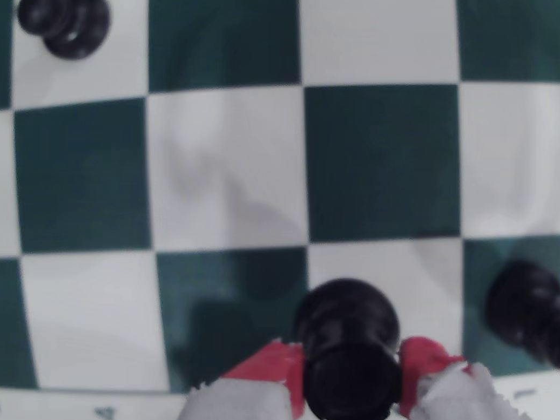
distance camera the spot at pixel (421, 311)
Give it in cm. 16.0 cm.
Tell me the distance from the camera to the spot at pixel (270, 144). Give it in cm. 15.6 cm.
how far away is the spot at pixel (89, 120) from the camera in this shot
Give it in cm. 15.6 cm.
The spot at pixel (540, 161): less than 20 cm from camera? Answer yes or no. Yes.
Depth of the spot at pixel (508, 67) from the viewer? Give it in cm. 15.1 cm.
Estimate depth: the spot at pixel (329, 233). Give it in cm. 15.8 cm.
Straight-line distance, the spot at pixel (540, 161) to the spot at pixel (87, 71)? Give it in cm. 11.4 cm.
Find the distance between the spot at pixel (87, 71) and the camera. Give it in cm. 15.5 cm.
